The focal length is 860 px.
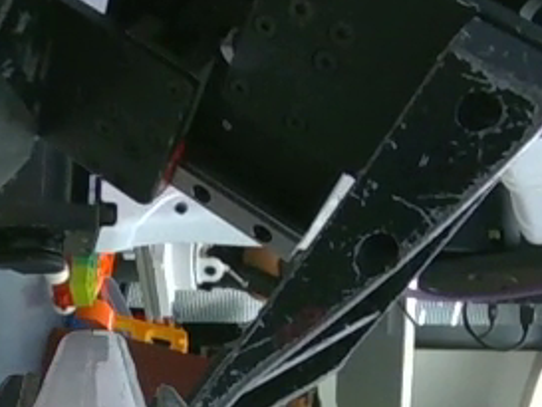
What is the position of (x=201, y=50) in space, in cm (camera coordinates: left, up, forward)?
(1.8, 3.7, 21.3)

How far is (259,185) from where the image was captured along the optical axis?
235mm

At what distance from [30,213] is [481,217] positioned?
26.1 cm

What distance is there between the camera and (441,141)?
171 mm

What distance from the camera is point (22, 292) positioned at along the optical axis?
83.9cm

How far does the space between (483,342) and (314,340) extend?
4886 mm

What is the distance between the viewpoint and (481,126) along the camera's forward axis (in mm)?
169

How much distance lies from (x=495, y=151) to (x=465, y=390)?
497.5 centimetres

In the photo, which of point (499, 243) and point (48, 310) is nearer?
point (499, 243)

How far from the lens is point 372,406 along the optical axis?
1.130 m

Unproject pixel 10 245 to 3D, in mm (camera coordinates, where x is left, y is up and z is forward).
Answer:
(148, -23, 472)

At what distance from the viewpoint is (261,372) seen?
0.603 ft

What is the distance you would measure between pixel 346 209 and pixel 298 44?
0.121ft

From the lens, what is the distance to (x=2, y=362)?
0.764m

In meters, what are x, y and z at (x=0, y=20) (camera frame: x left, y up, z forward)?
(0.059, 0.040, 0.184)

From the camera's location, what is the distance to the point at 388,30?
0.181m

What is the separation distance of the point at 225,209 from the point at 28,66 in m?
0.066

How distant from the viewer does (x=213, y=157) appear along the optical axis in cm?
23.7

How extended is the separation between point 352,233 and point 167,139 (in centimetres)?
6.3
